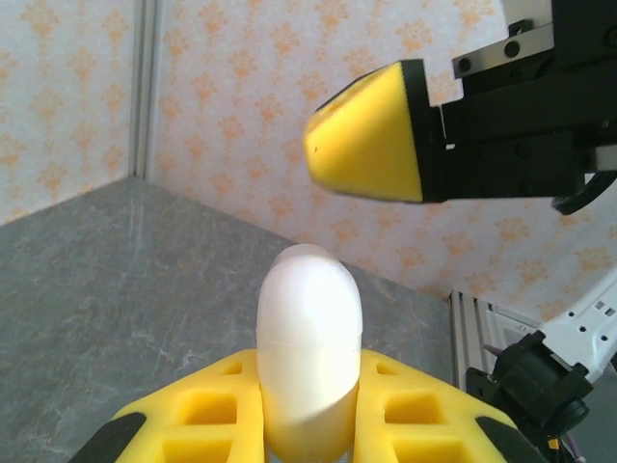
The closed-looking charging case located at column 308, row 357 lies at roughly 6.7 centimetres from the camera.
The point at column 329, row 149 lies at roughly 12.9 centimetres from the camera.
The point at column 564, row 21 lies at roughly 12.3 centimetres from the camera.
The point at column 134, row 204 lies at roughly 72.1 centimetres from the camera.
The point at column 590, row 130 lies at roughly 13.5 centimetres from the camera.
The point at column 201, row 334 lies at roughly 49.2 centimetres from the camera.
